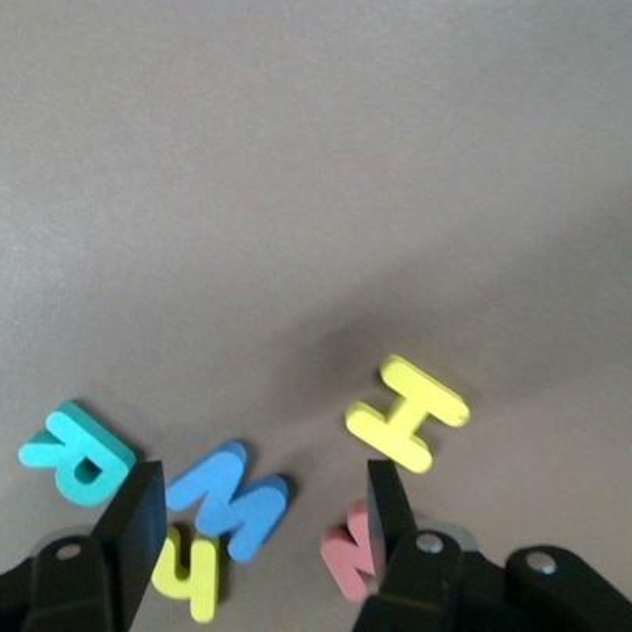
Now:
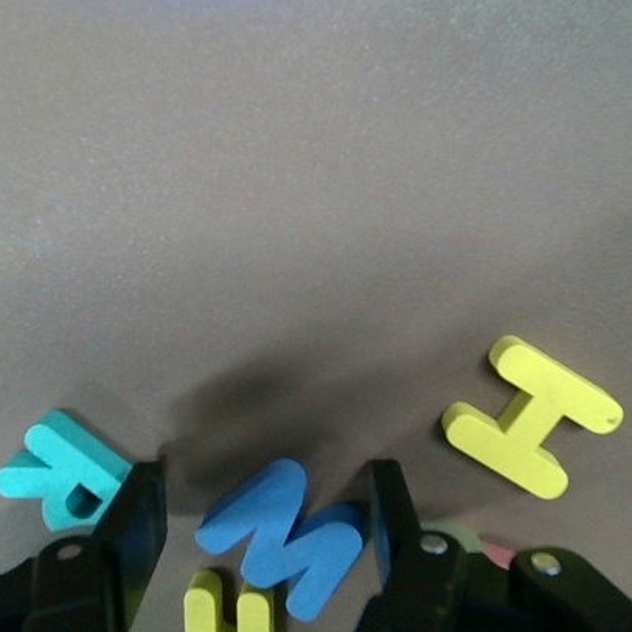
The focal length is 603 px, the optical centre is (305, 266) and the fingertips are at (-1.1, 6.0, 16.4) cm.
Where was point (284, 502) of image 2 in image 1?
[229, 471]
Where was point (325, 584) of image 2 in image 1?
[257, 535]
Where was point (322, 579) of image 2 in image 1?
[255, 531]
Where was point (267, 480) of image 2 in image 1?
[218, 454]
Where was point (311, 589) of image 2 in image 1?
[247, 538]
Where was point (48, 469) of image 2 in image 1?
[62, 446]
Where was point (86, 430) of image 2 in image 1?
[91, 417]
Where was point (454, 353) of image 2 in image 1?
[355, 364]
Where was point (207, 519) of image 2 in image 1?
[172, 483]
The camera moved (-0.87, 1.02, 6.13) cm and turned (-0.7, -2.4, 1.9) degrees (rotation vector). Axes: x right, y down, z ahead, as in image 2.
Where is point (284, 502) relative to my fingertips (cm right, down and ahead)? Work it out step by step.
Match in image 1: (229, 471)
Lens distortion: small
With the camera's turn undone = (229, 471) rotated by (0.7, 2.4, -1.9) degrees = (261, 464)
Shift in y = 464 - 502 = -38 px
Pixels from centre = 464 - 266 = 198 px
Depth = (focal length × move down - pixels from centre × move ahead) / shift = (603 × 1.02 - 198 × 6.13) / (-38) = (615.06 - 1213.74) / (-38) = -598.68 / (-38) = 15.8 cm
Right of the camera = (x - centre x) × depth / focal length = (284 - 305) × 15.8 / 603 = -0.6 cm
Down from the camera = (y - centre y) × depth / focal length = (502 - 266) × 15.8 / 603 = 6.2 cm
Offset = (right, down, depth) - fingertips = (-0.6, 6.2, 15.8) - (-1.1, 6.0, 16.4) = (0.5, 0.2, -0.6) cm
Would closing now pinch that exact spot? yes
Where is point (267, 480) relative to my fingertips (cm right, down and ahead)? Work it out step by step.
Match in image 1: (218, 454)
Lens distortion: small
With the camera's turn undone = (218, 454) rotated by (0.7, 2.4, -1.9) degrees = (250, 447)
Shift in y = 447 - 480 = -33 px
Pixels from centre = 447 - 266 = 181 px
Depth = (focal length × move down - pixels from centre × move ahead) / shift = (603 × 1.02 - 181 × 6.13) / (-33) = (615.06 - 1109.53) / (-33) = -494.47 / (-33) = 15.0 cm
Right of the camera = (x - centre x) × depth / focal length = (267 - 305) × 15.0 / 603 = -0.9 cm
Down from the camera = (y - centre y) × depth / focal length = (480 - 266) × 15.0 / 603 = 5.3 cm
Offset = (right, down, depth) - fingertips = (-0.9, 5.3, 15.0) - (-1.1, 6.0, 16.4) = (0.2, -0.7, -1.4) cm
Would closing now pinch that exact spot? yes
